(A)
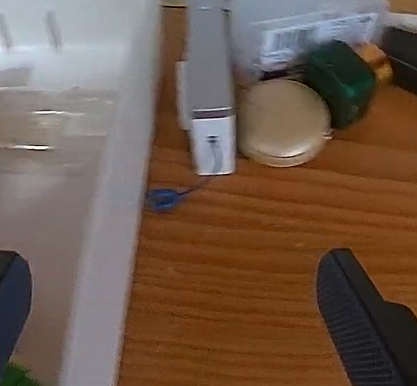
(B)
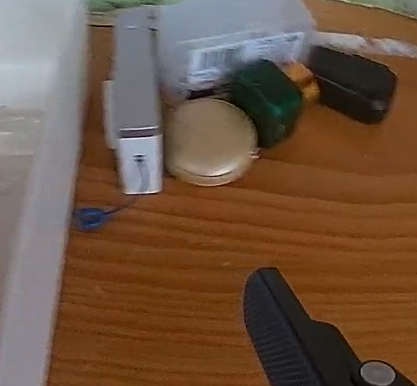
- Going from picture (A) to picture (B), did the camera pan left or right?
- Right.
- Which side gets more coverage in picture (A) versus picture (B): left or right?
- Left.
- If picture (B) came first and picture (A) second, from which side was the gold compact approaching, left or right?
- Left.
